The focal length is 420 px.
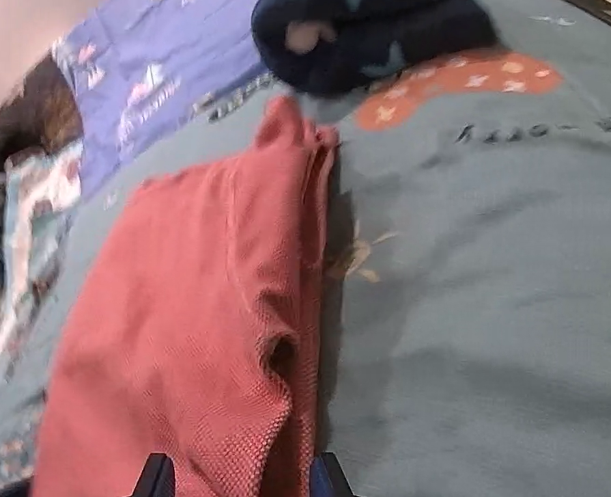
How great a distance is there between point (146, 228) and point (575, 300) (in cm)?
25.6

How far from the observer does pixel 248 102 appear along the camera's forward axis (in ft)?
1.546

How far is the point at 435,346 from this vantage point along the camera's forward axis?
0.142m

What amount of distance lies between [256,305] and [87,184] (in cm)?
112.0

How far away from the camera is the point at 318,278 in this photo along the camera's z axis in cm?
19.2

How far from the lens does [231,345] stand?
0.157 meters

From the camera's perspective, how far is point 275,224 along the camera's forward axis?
0.639ft

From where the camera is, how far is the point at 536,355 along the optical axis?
0.395ft

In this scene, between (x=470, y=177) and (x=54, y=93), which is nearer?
(x=470, y=177)

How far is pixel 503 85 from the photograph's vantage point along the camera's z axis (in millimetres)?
241

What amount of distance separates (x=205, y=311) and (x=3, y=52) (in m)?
1.850

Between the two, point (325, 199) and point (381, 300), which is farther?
point (325, 199)

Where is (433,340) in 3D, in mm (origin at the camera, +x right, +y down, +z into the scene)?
(47, 31, 145)

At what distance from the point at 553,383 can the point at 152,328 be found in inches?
6.87

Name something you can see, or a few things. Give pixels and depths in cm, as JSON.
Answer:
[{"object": "teal printed bedspread", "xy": [549, 319], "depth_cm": 12.7}, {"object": "coral knit garment", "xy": [192, 327], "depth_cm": 17.8}, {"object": "dark blue star-patterned garment", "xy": [350, 21], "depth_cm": 31.7}]

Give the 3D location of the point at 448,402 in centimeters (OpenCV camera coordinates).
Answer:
(4.8, 4.7, 12.5)

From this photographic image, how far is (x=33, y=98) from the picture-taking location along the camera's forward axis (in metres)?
1.253

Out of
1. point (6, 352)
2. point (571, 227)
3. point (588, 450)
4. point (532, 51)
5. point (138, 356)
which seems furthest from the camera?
point (6, 352)
